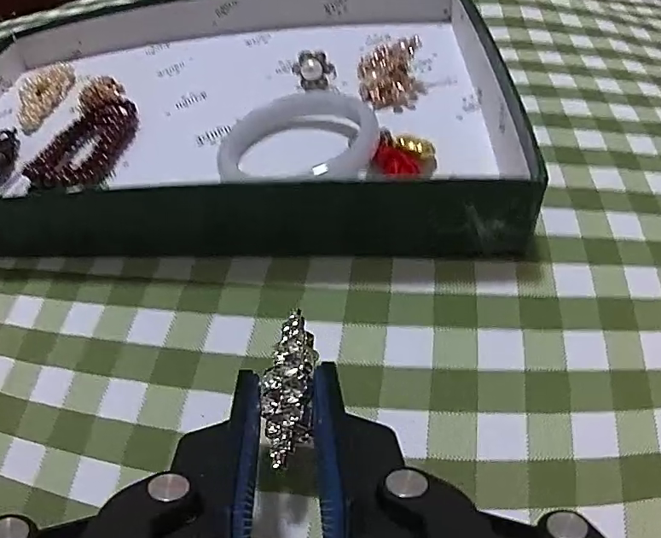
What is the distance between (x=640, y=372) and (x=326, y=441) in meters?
0.11

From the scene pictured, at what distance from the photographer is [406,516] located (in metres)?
0.07

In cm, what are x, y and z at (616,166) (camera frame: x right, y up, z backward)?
(13.0, 4.5, -20.8)

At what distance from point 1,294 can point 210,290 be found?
0.09 m

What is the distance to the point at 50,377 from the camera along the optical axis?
159mm

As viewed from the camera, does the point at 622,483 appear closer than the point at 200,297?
Yes

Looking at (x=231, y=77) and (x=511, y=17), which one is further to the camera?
(x=511, y=17)

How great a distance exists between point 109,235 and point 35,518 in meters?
0.11

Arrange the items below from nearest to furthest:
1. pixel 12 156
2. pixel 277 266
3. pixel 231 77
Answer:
pixel 277 266 → pixel 12 156 → pixel 231 77

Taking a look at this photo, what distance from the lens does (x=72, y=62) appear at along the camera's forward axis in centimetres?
33.1

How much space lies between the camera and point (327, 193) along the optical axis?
0.526 feet

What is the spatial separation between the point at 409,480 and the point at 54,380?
13.3 cm

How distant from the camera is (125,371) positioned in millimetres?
160

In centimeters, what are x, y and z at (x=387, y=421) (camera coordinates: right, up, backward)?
(1.7, -4.3, -14.3)

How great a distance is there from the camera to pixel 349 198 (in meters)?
0.16

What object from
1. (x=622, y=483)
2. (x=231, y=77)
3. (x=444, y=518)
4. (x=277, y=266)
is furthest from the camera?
(x=231, y=77)

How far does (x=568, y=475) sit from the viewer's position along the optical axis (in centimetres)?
12.6

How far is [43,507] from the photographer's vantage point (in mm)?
128

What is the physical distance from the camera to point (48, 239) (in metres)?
0.19

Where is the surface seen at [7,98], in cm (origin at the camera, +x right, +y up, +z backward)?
(-23.3, 12.4, -31.3)

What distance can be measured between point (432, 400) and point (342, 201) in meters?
0.07

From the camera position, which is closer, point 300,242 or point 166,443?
point 166,443
